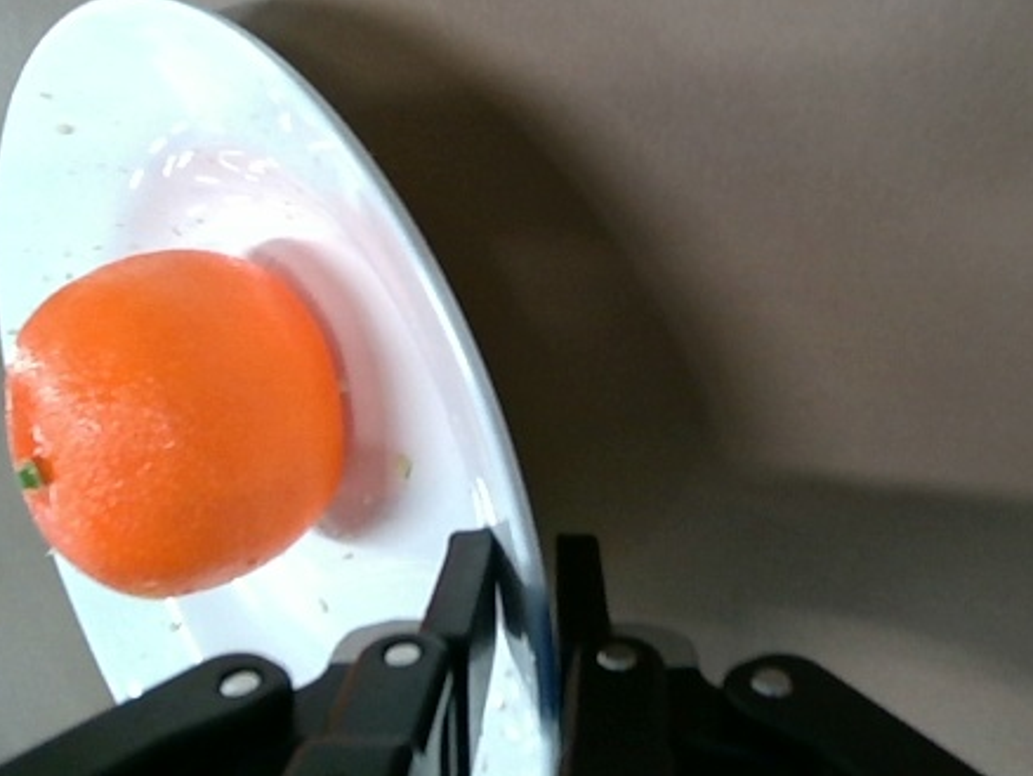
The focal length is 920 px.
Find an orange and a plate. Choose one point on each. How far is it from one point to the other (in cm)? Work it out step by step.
Orange: pixel (175, 409), depth ≈ 16.9 cm
Plate: pixel (159, 130), depth ≈ 19.9 cm
Difference across the image ≈ 5.9 cm
Depth difference = 19.9 - 16.9 = 3.0 cm
Total distance = √(difference across the image² + depth difference²) = √(5.9² + 3.0²) = 6.6 cm
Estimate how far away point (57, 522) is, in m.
0.171
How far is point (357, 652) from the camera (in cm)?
12.5
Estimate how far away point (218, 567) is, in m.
0.180
